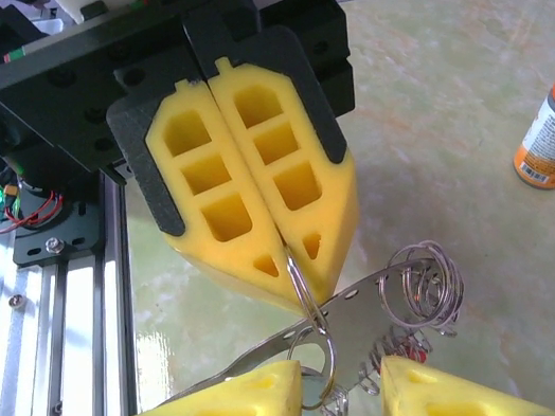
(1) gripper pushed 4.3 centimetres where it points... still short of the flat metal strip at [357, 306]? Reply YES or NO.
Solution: NO
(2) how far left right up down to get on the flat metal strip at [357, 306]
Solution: Right by 0.5 centimetres / up by 0.2 centimetres
